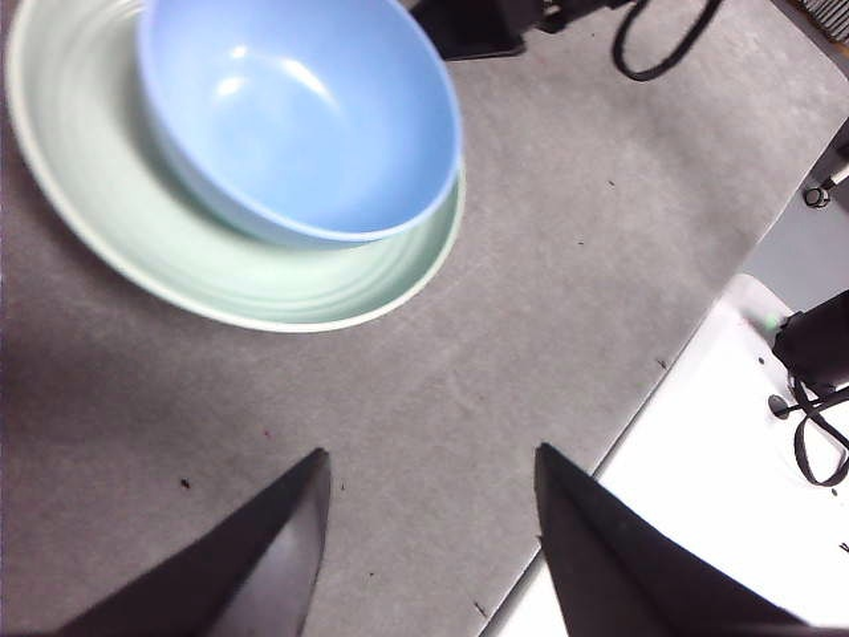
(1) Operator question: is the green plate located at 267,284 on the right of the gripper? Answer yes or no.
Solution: No
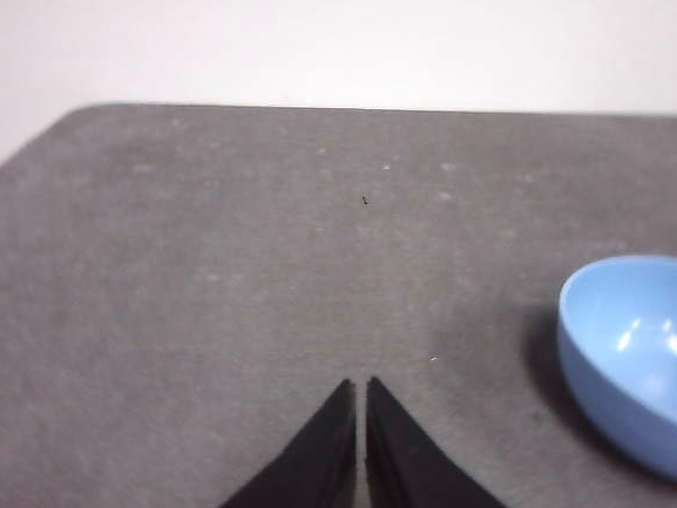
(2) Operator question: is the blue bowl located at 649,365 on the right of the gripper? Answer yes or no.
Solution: Yes
